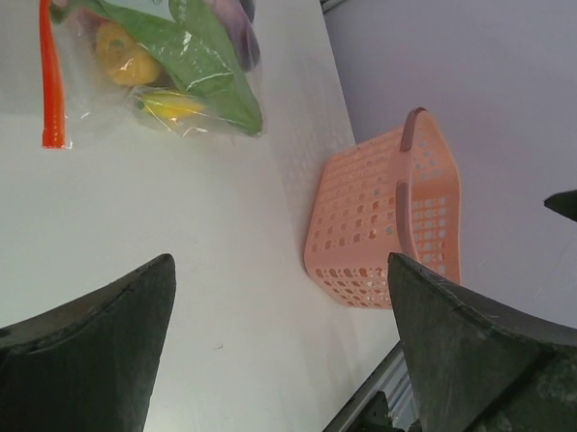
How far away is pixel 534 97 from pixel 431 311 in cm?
67.2

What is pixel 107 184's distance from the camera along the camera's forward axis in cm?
33.4

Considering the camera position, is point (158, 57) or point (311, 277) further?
point (311, 277)

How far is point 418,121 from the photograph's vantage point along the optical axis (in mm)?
539

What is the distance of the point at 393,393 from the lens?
671 mm

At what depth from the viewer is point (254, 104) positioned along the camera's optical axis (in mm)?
405

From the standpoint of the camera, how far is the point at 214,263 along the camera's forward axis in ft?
1.35

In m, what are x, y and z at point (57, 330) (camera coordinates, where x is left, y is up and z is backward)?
(0.048, -0.024, -0.077)

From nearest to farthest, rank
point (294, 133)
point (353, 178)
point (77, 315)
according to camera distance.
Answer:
point (77, 315), point (353, 178), point (294, 133)

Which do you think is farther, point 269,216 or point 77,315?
point 269,216

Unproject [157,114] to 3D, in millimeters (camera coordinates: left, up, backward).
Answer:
(125, 97, -357)

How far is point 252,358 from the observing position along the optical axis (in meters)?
0.43

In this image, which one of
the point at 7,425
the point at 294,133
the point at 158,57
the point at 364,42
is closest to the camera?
the point at 7,425

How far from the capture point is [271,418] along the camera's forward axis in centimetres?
43.5

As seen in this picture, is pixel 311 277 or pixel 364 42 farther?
pixel 364 42

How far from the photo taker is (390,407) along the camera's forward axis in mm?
655

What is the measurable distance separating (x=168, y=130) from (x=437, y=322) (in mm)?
360

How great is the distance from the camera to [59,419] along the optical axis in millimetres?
73

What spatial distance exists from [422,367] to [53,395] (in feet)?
0.31

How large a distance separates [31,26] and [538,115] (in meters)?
0.70

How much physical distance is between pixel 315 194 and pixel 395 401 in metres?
0.40

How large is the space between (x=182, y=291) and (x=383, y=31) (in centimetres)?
64.7

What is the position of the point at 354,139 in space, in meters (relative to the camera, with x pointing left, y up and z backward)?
(-0.133, 0.153, -0.757)
